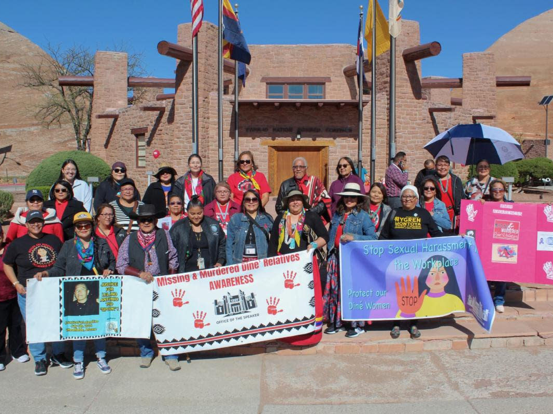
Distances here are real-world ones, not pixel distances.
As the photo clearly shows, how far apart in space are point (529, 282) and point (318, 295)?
9.02ft

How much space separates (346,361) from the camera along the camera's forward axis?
4.78 m

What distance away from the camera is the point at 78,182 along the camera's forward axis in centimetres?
608

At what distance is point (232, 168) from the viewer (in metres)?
18.0

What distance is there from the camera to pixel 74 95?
3525 centimetres

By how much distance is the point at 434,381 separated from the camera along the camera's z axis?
4326 mm

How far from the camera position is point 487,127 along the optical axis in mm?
6786

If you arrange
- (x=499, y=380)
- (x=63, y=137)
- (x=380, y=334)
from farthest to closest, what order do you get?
(x=63, y=137) → (x=380, y=334) → (x=499, y=380)

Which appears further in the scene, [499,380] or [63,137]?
[63,137]

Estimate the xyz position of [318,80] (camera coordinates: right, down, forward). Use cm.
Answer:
(202, -602, 2208)

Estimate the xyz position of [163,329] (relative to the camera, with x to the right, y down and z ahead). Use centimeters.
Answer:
(-114, 124, 466)

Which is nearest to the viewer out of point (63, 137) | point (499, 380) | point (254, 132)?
point (499, 380)

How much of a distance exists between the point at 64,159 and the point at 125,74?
884 centimetres

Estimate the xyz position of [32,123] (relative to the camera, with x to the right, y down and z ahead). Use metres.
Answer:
(-29.48, -10.07, 55.53)

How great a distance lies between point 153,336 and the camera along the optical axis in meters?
5.18

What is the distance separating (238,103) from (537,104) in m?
47.8

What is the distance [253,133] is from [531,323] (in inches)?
531

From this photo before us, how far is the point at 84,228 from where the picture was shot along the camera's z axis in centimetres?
444

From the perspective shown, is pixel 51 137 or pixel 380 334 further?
pixel 51 137

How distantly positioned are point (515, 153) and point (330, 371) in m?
4.57

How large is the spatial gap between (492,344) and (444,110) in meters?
15.1

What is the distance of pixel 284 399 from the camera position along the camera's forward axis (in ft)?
13.2

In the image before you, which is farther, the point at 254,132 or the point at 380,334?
the point at 254,132
